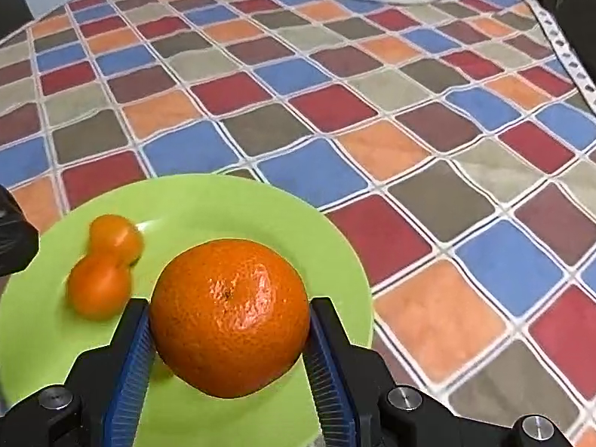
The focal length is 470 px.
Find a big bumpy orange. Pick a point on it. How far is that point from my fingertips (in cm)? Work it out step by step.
Where the fingertips would meet: pixel (233, 312), depth ≈ 12.9 cm
Big bumpy orange: pixel (229, 314), depth ≈ 10.2 cm
Ahead = object depth − fingertip depth = 10.2 − 12.9 = -2.7 cm
Right of the fingertips ≈ -0.1 cm
Down from the fingertips ≈ -0.7 cm
Total distance = √(ahead² + right² + down²) = √((-2.7)² + (-0.1)² + (-0.7)²) = 2.8 cm
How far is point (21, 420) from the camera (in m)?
0.067
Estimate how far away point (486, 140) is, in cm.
38.1
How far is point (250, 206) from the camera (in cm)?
31.4
